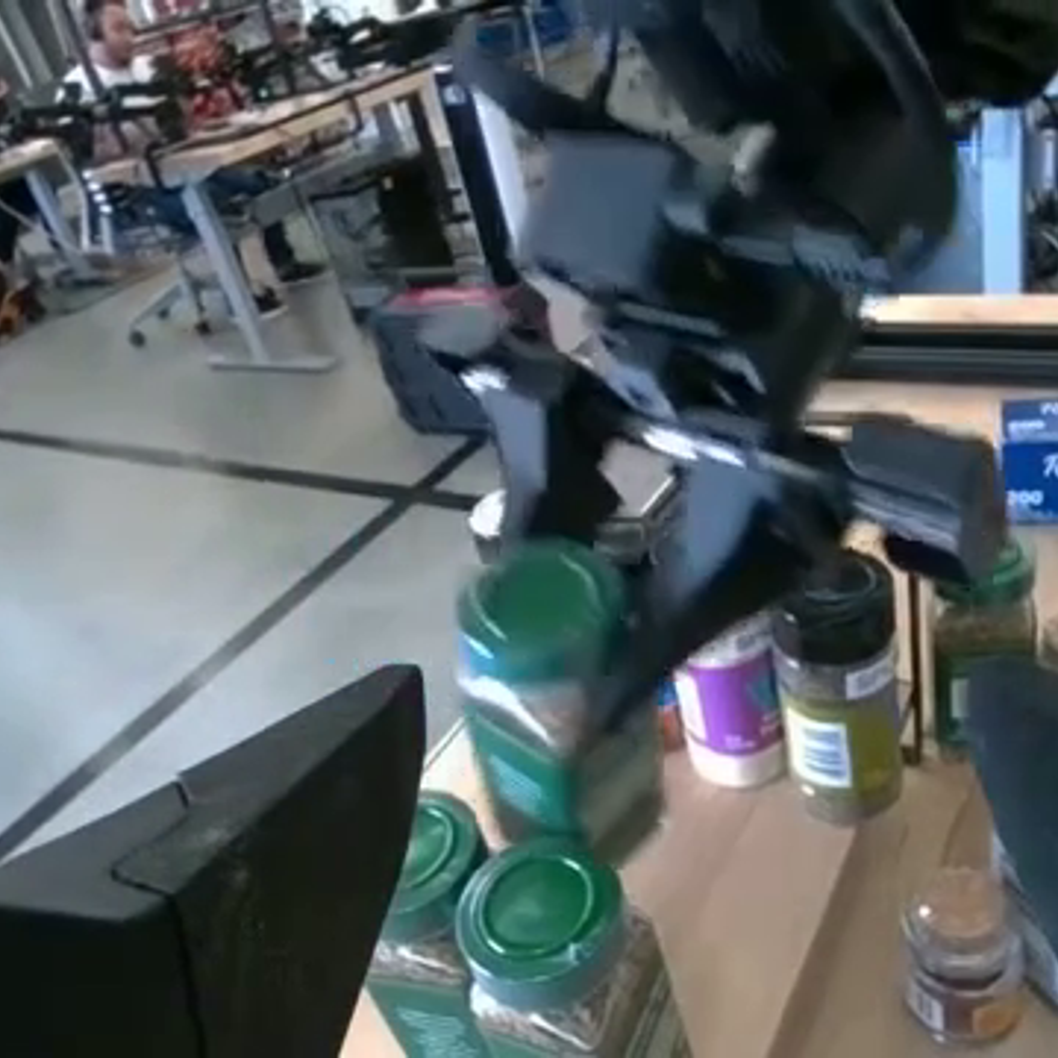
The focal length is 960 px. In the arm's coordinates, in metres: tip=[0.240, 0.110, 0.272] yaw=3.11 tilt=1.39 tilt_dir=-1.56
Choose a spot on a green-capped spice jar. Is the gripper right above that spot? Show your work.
Green-capped spice jar: at (571, 994)
Where the gripper would land: below the picture
Offset right in the picture ~ -0.048 m
Offset up in the picture ~ 0.061 m
Picture right, in the arm's axes = (cos(yaw), sin(yaw)) = (cos(3.11), sin(3.11)) = (-1.000, 0.032)
Picture up, in the arm's axes = (-sin(yaw), cos(yaw)) = (-0.032, -1.000)
Move = offset right * picture right + offset up * picture up = -0.048 * (-1.000, 0.032) + 0.061 * (-0.032, -1.000) = (0.046, -0.063) m
New position = tip + move = (0.240, 0.110) + (0.046, -0.063) = (0.286, 0.047) m
Distance to move = sqrt(0.046**2 + (-0.063)**2) = 0.078 m
Lined up (within 0.02 m)? 0.078 >= 0.02, so no
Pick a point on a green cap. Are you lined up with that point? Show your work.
Green cap: at (545, 900)
Where the gripper would land: below the picture
Offset right in the picture ~ -0.053 m
Offset up in the picture ~ 0.080 m
Picture right, in the arm's axes = (cos(yaw), sin(yaw)) = (cos(3.11), sin(3.11)) = (-1.000, 0.032)
Picture up, in the arm's axes = (-sin(yaw), cos(yaw)) = (-0.032, -1.000)
Move = offset right * picture right + offset up * picture up = -0.053 * (-1.000, 0.032) + 0.080 * (-0.032, -1.000) = (0.050, -0.082) m
New position = tip + move = (0.240, 0.110) + (0.050, -0.082) = (0.290, 0.028) m
Distance to move = sqrt(0.050**2 + (-0.082)**2) = 0.096 m
Lined up (within 0.02 m)? 0.096 >= 0.02, so no
